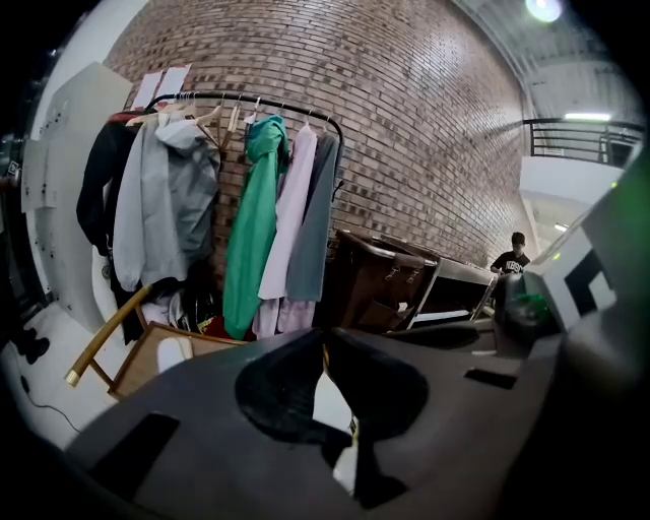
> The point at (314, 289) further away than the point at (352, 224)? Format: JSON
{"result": false}
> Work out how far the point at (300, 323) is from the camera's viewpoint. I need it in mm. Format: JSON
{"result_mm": 629}
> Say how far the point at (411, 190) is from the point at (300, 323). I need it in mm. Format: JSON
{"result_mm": 1088}
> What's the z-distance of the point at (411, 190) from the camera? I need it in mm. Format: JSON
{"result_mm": 945}
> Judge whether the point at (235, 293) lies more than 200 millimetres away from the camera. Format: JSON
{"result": true}
